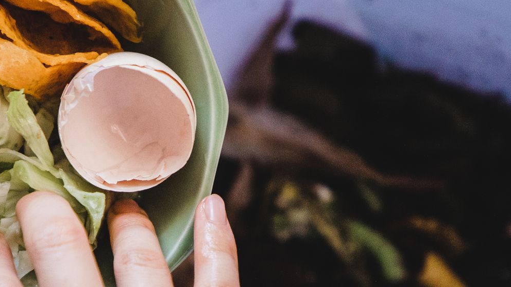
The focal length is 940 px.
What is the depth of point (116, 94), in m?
0.301
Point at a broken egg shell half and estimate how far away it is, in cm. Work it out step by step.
Position in the image: (126, 122)
Endpoints: (111, 54), (142, 189)
Size in pixels = √((142 − 111)² + (189 − 54)²) = 139 px
Physical size ≈ 4.4 cm
Depth = focal length × physical size / size in pixels = 940 × 4.4 / 139 = 29.8 cm
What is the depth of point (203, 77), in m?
0.295
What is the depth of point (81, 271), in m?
0.268
